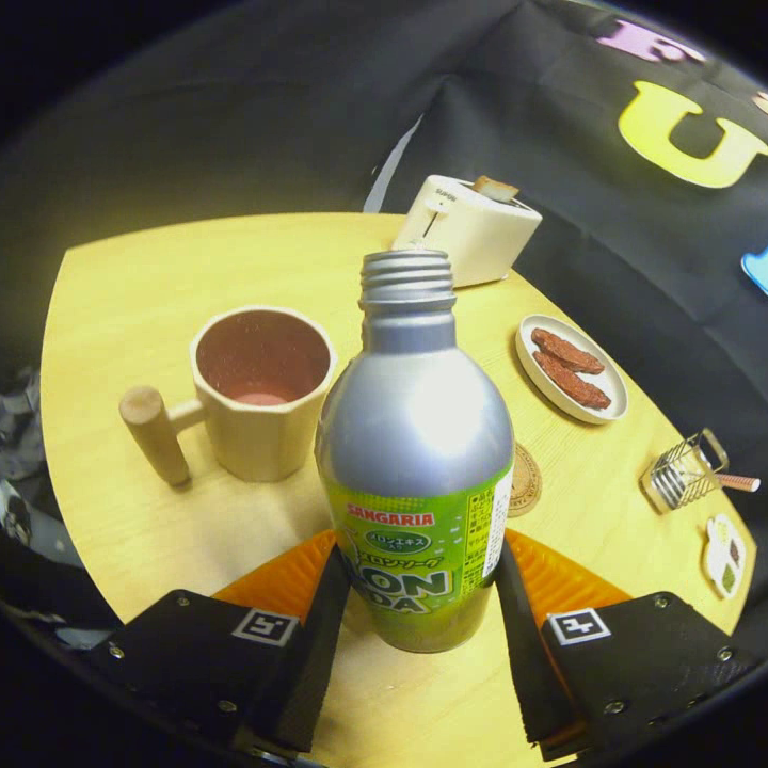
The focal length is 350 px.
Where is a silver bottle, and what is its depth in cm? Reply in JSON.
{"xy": [415, 449], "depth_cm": 8.4}
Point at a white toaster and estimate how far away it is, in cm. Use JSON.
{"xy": [468, 226], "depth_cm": 40.8}
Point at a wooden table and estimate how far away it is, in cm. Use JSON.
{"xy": [180, 533], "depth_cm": 18.6}
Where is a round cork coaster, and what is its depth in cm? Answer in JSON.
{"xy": [524, 481], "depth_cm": 31.6}
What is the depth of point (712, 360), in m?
0.508
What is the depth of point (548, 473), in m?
0.336
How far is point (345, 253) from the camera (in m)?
0.507
